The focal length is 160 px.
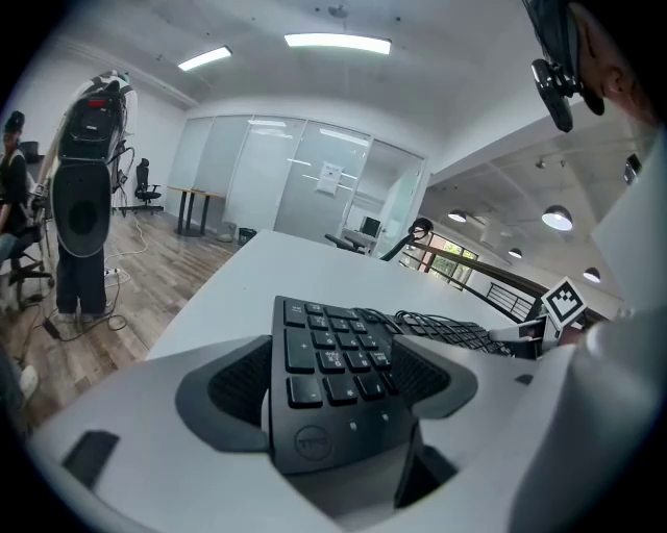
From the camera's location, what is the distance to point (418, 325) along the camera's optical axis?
6.14 inches

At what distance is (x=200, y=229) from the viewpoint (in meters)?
2.310

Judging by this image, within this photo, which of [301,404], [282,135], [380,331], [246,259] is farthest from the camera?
[282,135]

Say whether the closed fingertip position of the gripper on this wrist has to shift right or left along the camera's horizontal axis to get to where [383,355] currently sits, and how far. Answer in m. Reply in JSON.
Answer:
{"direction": "right", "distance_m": 0.029}

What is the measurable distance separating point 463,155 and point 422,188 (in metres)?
0.875

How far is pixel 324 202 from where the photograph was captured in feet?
8.044

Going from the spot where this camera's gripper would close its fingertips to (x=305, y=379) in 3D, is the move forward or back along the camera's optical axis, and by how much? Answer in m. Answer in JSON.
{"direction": "back", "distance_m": 0.035}

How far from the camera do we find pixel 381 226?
2766 mm

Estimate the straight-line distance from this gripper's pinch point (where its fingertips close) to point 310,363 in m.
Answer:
0.034

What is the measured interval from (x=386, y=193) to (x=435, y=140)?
129.2 centimetres

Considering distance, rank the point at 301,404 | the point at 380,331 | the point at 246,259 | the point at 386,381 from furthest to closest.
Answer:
the point at 246,259
the point at 380,331
the point at 386,381
the point at 301,404

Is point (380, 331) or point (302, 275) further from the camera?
point (302, 275)

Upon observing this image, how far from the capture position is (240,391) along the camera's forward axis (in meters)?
0.058

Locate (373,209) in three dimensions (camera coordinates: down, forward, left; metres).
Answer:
(-0.973, 2.754, -0.741)

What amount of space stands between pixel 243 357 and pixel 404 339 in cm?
8.7

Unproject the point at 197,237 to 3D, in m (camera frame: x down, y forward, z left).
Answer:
(-0.415, 2.127, 2.241)

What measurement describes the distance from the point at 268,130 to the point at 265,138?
0.169 m

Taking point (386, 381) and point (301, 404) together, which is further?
point (386, 381)

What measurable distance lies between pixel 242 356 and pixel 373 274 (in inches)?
17.10

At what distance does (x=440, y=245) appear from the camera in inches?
190.25

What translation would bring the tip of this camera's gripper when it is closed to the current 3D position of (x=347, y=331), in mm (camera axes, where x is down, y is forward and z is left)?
(1, 8, -3)

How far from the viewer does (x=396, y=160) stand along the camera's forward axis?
2.333 metres

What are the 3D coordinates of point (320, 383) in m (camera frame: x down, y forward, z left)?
(0.068, 0.076, 0.007)

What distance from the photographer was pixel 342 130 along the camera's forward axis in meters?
2.140

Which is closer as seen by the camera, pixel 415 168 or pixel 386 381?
pixel 386 381

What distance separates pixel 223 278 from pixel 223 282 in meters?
0.011

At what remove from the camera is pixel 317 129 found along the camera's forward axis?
2.151m
